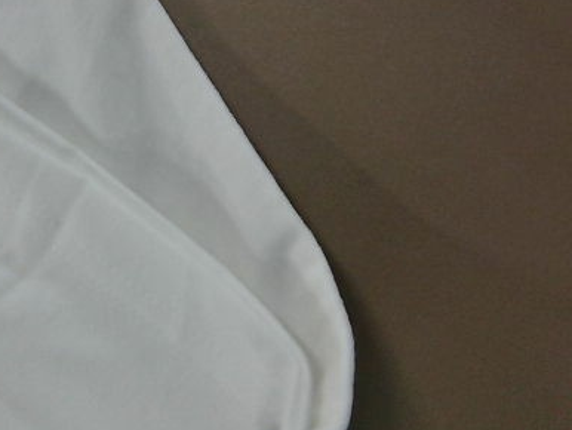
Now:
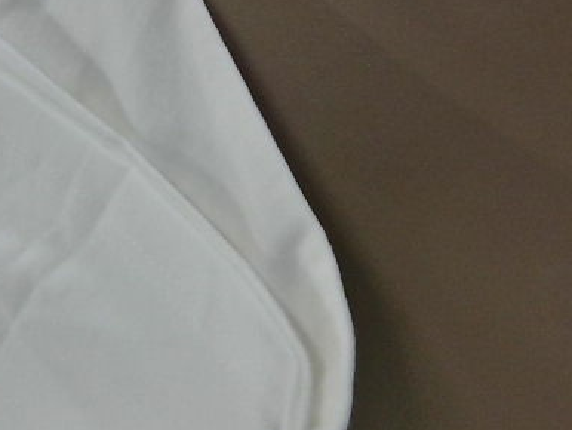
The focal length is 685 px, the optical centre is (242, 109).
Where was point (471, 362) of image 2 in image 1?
out of view
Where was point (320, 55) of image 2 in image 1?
[359, 150]
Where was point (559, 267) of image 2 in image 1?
out of view
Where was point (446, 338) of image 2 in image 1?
out of view
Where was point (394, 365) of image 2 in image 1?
out of view
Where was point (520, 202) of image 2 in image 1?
out of view
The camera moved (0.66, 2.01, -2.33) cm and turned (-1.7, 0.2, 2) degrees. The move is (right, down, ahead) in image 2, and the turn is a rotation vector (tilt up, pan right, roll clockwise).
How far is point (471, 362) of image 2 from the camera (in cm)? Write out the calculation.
In image 1: out of view, so can't triangulate
Estimated depth ~ 19.1 cm
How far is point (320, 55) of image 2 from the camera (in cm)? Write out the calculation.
In image 1: (359, 150)
Lens distortion: small
Corrected for the turn = (359, 150) rotated by (1.7, -0.2, -2) degrees = (357, 126)
Shift in y = 126 - 55 = 71 px
Pixels from centre = 126 - 109 = 17 px
Depth = (focal length * move down - pixels from centre * move ahead) / shift = (685 * 2.01 - 17 * (-2.33)) / 71 = (1376.85 - (-39.61)) / 71 = 1416.46 / 71 = 20.0 cm
